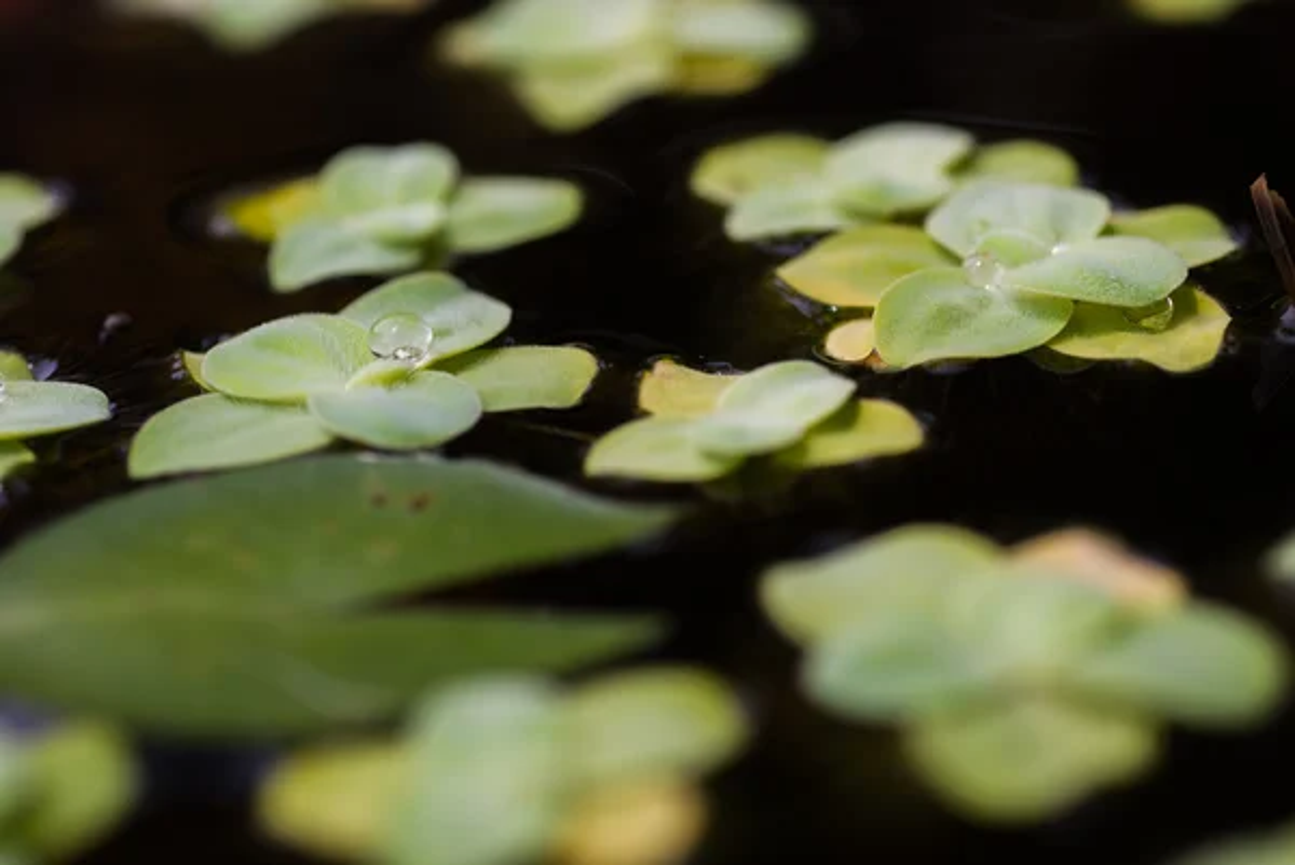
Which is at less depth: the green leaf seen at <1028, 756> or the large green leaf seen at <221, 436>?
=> the green leaf
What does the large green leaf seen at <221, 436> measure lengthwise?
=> 0.02 m
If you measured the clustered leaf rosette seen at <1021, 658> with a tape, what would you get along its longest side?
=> 0.04 m
